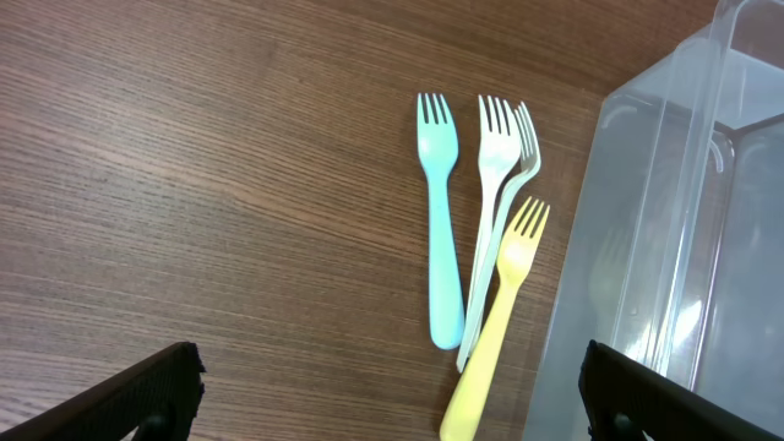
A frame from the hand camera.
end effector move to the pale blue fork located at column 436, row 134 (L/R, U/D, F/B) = Right by 2.7 cm, then up by 1.3 cm, then forward by 17.0 cm
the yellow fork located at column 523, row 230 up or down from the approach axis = Down
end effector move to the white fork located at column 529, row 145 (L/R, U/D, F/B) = Right by 8.6 cm, then up by 0.6 cm, then forward by 17.5 cm
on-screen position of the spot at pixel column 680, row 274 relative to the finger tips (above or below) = Above
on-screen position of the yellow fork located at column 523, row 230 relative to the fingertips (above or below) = Above
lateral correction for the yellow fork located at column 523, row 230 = Right by 8.5 cm
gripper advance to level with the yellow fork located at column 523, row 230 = 15.8 cm
